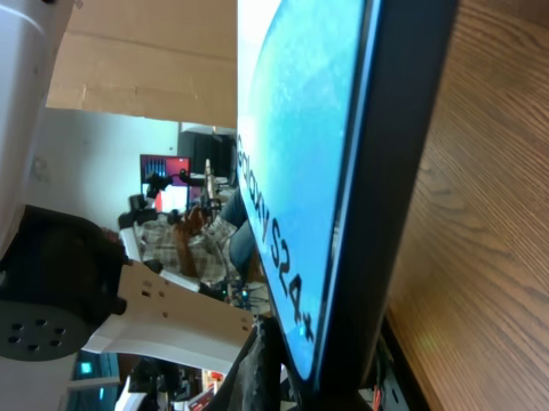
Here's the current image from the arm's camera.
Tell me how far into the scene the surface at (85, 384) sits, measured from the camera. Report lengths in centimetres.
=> It's roughly 449.9 cm from the lens.
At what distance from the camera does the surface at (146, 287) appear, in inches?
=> Roughly 12.2 in.
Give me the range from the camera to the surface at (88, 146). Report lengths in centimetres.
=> That's 385.2 cm.
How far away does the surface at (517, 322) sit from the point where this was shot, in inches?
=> 11.5 in from the camera.
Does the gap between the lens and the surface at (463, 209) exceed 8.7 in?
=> Yes.
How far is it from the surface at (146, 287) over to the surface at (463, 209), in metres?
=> It's about 0.302 m.
